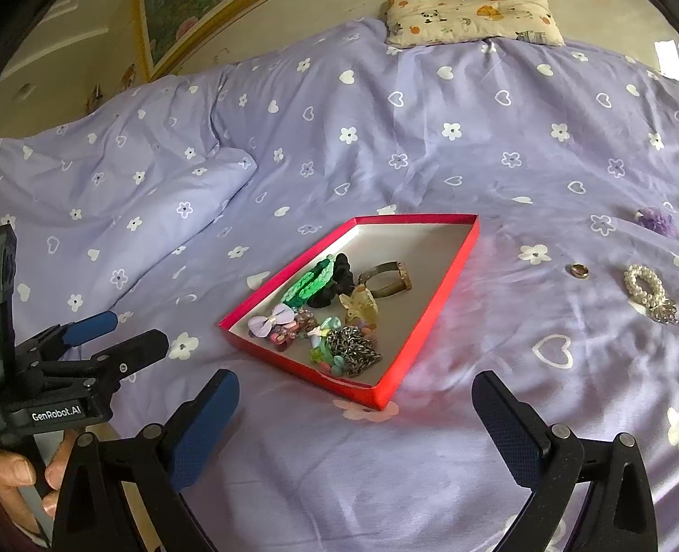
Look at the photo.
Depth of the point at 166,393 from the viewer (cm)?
23 cm
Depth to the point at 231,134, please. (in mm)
801 mm
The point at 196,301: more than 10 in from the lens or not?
yes
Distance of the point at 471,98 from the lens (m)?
0.47 m
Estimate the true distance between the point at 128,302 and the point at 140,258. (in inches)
5 in
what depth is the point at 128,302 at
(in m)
0.46 m
